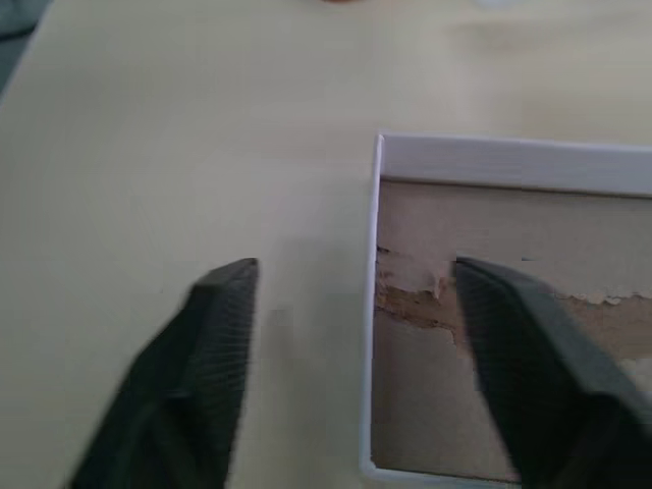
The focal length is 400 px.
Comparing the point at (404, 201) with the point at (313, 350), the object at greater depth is the point at (404, 201).
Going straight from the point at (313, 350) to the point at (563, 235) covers 9.4 centimeters.
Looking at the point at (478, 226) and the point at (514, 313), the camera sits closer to the point at (514, 313).
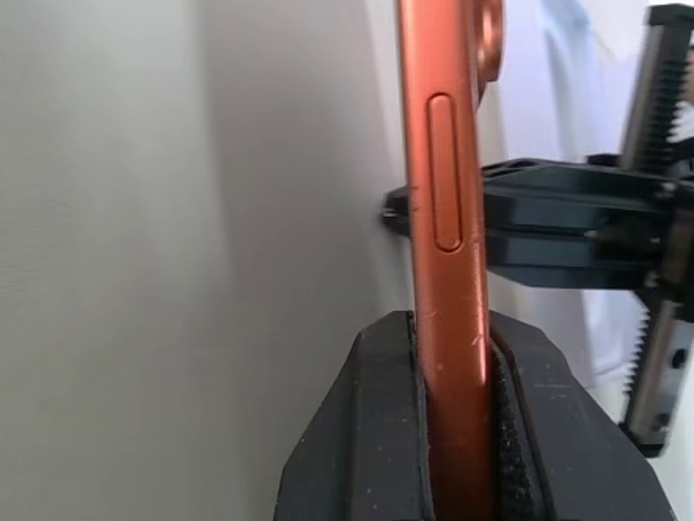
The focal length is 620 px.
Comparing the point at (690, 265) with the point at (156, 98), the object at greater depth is the point at (690, 265).
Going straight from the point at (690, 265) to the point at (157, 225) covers 12.4 centimeters.
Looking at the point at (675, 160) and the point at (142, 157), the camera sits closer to the point at (142, 157).
